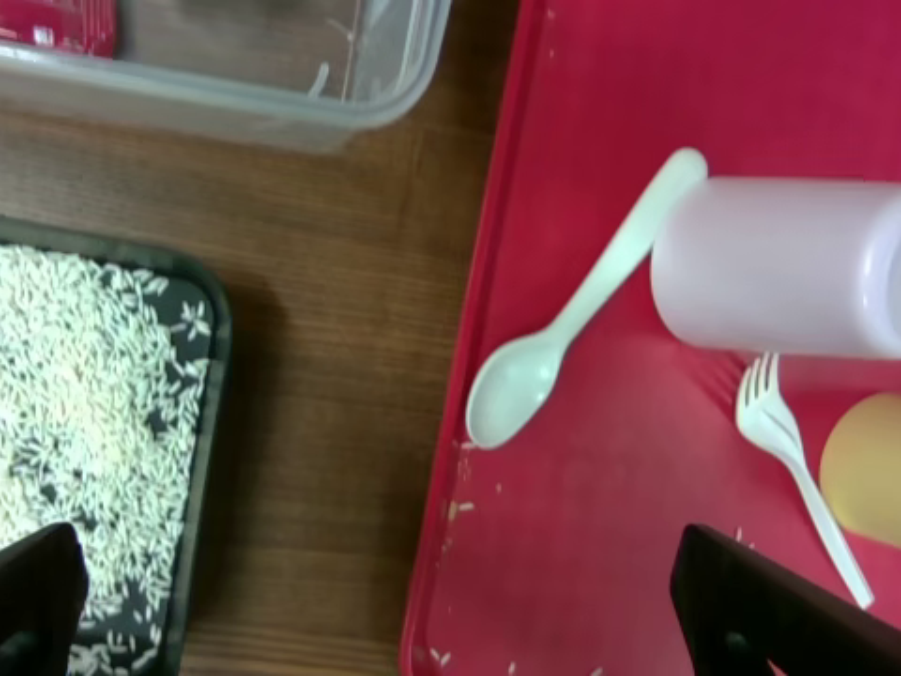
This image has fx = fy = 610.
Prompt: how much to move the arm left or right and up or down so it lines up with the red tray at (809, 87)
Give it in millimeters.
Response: right: 198mm, up: 54mm

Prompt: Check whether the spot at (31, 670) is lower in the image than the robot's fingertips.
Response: yes

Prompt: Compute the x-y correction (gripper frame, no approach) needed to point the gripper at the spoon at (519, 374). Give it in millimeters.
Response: right: 58mm, down: 56mm

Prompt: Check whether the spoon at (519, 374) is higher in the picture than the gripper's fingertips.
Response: yes

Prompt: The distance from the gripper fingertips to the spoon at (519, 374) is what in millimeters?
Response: about 176mm

